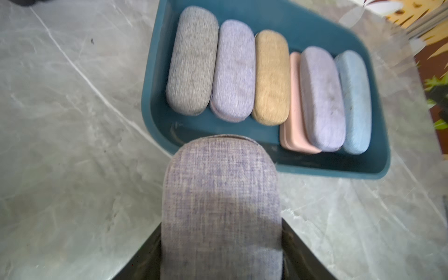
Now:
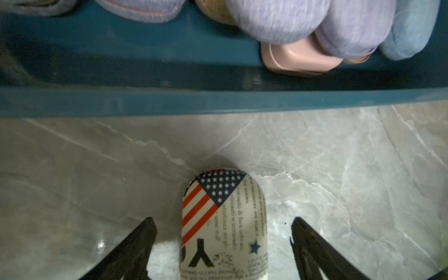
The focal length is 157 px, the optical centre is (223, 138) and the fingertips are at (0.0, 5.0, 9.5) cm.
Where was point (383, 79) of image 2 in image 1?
[348, 163]
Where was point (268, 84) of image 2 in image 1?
[282, 154]
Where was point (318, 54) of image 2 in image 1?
[309, 145]
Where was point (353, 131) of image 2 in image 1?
[334, 191]
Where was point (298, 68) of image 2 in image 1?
[299, 150]
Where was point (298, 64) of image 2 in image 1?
[299, 148]
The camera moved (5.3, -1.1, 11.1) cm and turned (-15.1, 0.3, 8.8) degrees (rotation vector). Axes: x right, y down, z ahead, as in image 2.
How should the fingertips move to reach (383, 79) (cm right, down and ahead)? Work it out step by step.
Match in image 1: (348, 163)
Lens distortion: small
Corrected for the turn = (348, 163) rotated by (15.1, -0.3, -8.8) degrees = (347, 102)
Disparity in x = 347 - 383 = -36 px
Pixels from centre = 347 - 223 = 124 px
Depth = (focal length * move right - pixels from centre * move ahead) / disparity = (157 * 5.3 - 124 * 11.1) / (-36) = (832.1 - 1376.4) / (-36) = -544.3 / (-36) = 15.1 cm
Right of the camera: about 15.5 cm
Down from the camera: about -5.3 cm
From the fingertips = (right, down, depth) - fingertips = (15.5, -5.3, 15.1) - (0.0, 5.0, 9.5) = (15.5, -10.3, 5.6) cm
Would closing now pinch that exact spot? no
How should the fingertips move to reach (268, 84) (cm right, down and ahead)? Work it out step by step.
Match in image 1: (282, 154)
Lens distortion: small, but non-square pixels can throw off triangulation
Depth by eye: about 14.6 cm
Right of the camera: about 4.3 cm
Down from the camera: about -4.7 cm
From the fingertips = (right, down, depth) - fingertips = (4.3, -4.7, 14.6) - (0.0, 5.0, 9.5) = (4.3, -9.7, 5.1) cm
Would closing now pinch that exact spot? no
